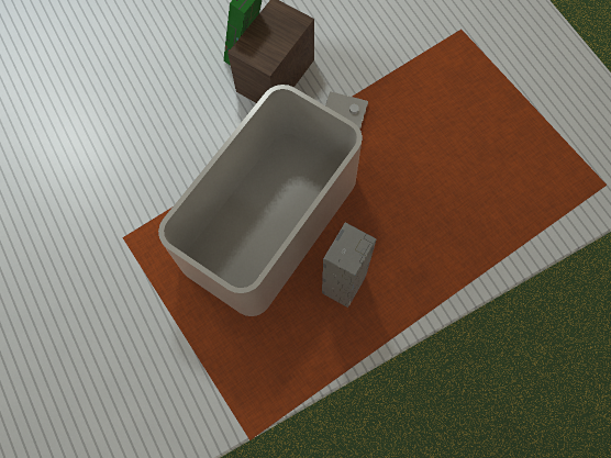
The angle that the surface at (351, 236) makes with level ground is 0 deg.
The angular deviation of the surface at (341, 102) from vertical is 90 deg.
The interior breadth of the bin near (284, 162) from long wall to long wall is 0.13 metres.
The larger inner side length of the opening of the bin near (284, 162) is 0.25 metres.
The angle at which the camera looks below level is 70 deg.
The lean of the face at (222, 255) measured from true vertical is 90 deg.
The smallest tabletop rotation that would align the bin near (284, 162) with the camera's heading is 37 deg.
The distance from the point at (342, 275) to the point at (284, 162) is 0.26 metres.
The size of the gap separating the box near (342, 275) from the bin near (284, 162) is 0.05 metres.
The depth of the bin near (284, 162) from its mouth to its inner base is 0.12 metres.
